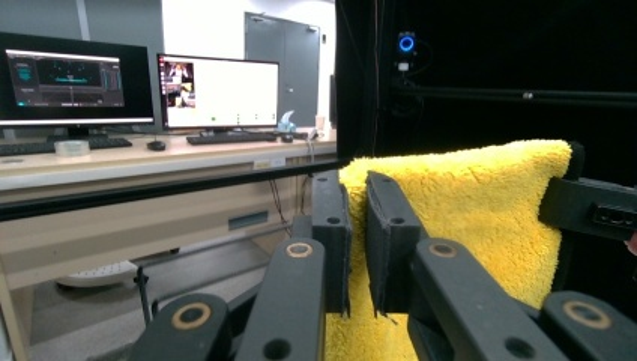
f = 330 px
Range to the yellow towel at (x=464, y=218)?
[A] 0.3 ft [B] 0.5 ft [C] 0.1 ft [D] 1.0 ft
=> B
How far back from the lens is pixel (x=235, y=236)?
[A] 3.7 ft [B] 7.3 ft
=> B
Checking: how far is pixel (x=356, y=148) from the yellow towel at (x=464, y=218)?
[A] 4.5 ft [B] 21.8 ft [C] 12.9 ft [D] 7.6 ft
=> A
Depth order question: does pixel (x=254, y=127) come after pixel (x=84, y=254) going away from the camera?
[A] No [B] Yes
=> B
